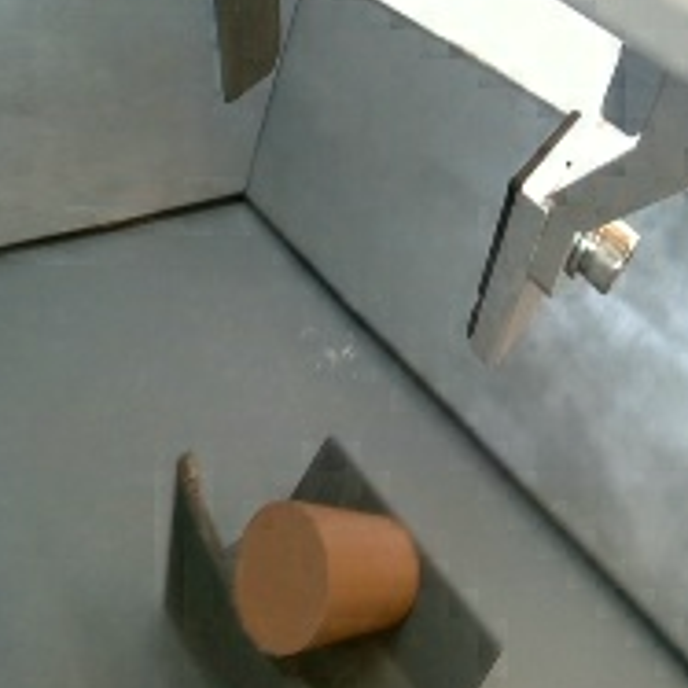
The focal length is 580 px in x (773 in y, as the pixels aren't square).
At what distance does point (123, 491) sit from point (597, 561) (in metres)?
0.29

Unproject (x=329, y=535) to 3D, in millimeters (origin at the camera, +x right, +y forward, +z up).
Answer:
(-6, 213, -52)

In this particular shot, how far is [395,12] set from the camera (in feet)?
1.80

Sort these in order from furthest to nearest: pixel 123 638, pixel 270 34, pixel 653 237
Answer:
pixel 653 237 → pixel 123 638 → pixel 270 34

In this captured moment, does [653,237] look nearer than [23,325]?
No

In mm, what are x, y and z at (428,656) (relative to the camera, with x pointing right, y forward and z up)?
(40, 283, -112)

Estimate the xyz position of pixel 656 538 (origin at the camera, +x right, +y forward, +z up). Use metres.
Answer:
(0.189, 0.360, -0.088)

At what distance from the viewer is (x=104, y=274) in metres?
0.43

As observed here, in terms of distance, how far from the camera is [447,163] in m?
0.48

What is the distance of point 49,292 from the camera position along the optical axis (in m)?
0.40

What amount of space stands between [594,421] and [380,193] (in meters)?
0.22

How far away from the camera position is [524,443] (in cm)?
39.9

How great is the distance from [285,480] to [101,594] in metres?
0.12

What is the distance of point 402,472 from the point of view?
38.3 cm

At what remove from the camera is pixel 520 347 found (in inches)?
16.41

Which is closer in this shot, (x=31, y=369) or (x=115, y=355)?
(x=31, y=369)

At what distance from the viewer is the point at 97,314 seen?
39.7 centimetres

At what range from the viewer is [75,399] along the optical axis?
0.35 m

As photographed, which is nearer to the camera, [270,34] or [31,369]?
[270,34]

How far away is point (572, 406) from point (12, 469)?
1.128 ft

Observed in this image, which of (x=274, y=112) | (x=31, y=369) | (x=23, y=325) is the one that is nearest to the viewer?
(x=31, y=369)

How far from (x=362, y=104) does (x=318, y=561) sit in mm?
392

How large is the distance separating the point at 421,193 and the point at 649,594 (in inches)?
10.55
